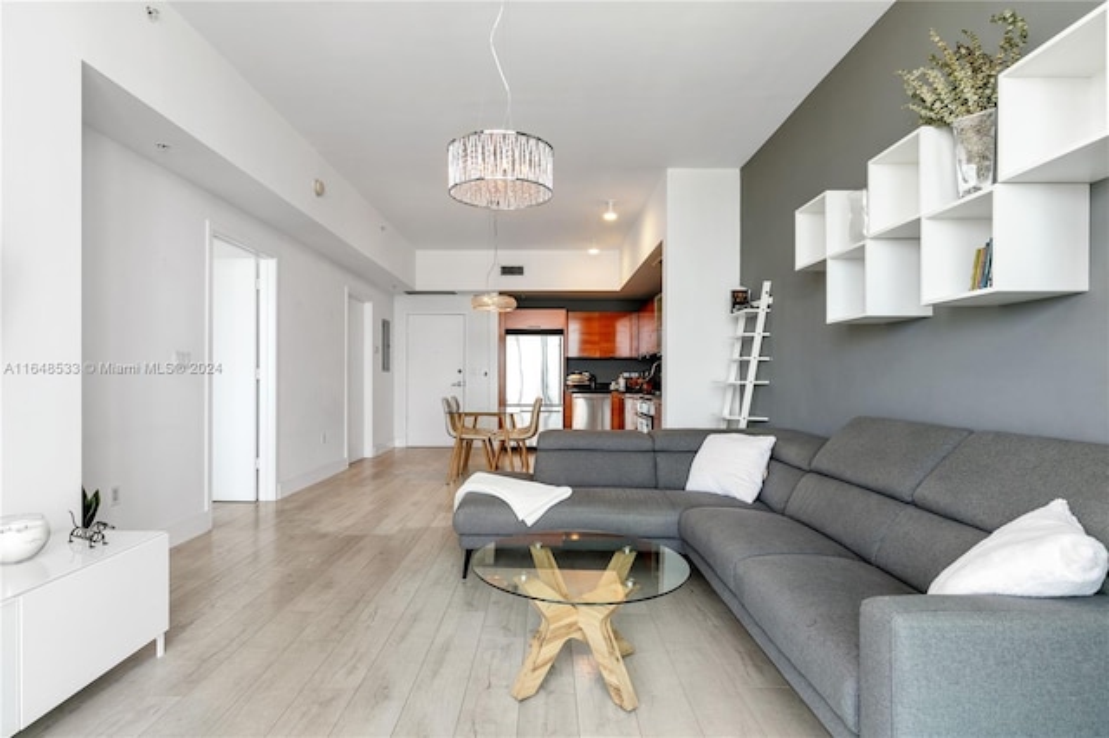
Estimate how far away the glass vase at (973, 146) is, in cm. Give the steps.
Edges: (971, 113), (978, 191)
Actual span ≈ 26.6 cm
Apparent span = √((978 − 971)² + (191 − 113)²) = 78 px
Focal length ≈ 580 px
Depth = focal length × actual span ÷ apparent span = 580 × 26.6 ÷ 78 = 197.8 cm
